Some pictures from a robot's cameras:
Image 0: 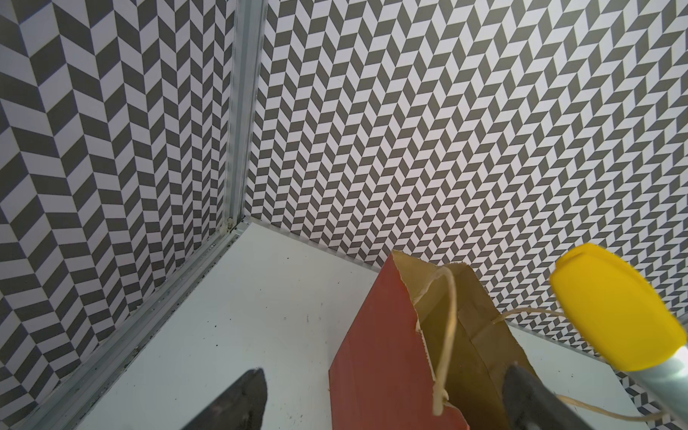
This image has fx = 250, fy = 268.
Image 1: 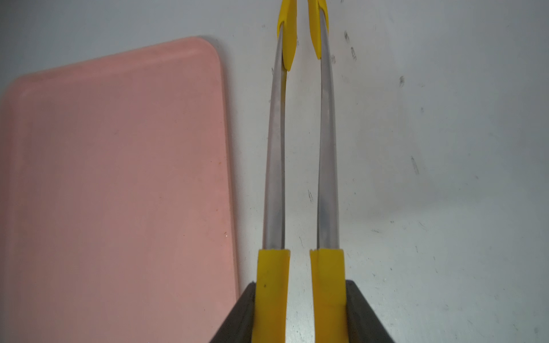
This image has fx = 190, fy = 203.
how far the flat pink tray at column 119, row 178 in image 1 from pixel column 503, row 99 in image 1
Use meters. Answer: 0.384 m
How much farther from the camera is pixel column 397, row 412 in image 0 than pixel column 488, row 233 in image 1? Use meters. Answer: 0.032 m
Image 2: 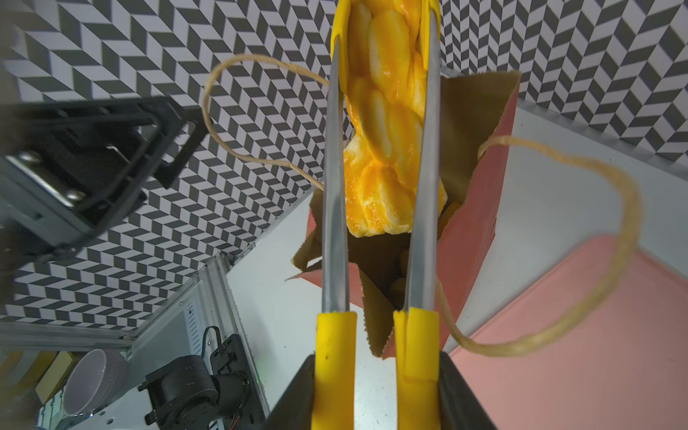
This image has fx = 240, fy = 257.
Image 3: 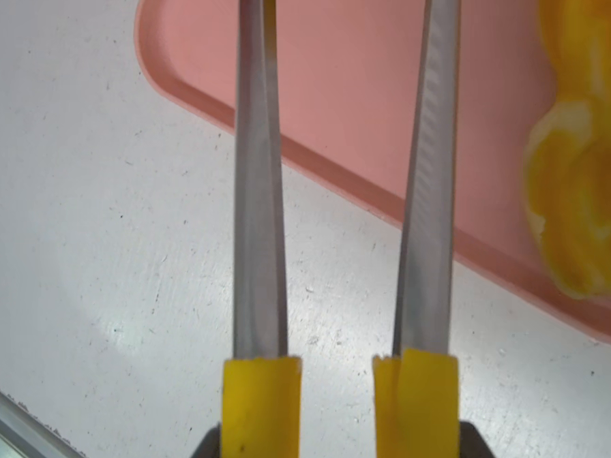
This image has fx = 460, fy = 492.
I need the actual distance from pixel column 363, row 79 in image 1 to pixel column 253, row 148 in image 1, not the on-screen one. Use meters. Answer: 0.127 m
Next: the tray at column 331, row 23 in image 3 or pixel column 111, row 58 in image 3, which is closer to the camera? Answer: the tray at column 331, row 23 in image 3
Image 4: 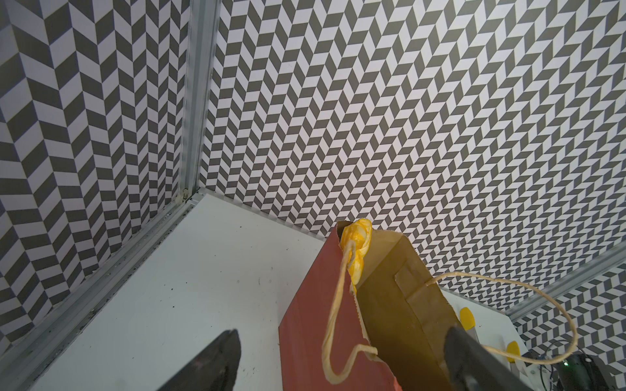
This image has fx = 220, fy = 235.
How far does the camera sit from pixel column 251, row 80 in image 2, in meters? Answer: 0.437 m
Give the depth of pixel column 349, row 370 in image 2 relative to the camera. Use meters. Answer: 0.076 m
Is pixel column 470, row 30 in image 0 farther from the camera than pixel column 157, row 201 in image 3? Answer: yes
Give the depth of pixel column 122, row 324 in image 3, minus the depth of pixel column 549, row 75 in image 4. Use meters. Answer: -0.155 m
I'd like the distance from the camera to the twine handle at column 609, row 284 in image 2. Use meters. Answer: 0.314 m
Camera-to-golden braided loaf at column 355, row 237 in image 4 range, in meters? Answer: 0.252 m
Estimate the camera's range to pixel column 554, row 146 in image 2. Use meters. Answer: 0.417 m
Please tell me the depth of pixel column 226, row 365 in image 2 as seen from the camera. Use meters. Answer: 0.449 m
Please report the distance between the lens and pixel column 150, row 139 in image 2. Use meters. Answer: 0.134 m
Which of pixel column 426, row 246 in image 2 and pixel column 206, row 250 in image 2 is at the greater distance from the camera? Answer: pixel column 206, row 250 in image 2
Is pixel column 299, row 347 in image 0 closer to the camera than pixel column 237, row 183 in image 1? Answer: no
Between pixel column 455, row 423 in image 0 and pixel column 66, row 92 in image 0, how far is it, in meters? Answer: 0.361 m
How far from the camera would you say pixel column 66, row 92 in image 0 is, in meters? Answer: 0.223 m
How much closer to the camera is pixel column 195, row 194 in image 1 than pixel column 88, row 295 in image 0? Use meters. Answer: 0.122 m
